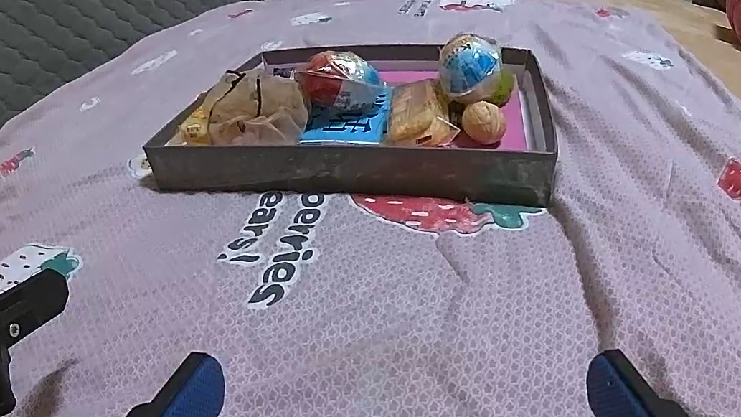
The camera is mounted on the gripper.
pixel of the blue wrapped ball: (470,65)
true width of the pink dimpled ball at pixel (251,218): No pink dimpled ball in view
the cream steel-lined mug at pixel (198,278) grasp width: Cream steel-lined mug not found
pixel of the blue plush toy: No blue plush toy in this image
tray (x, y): (354,169)
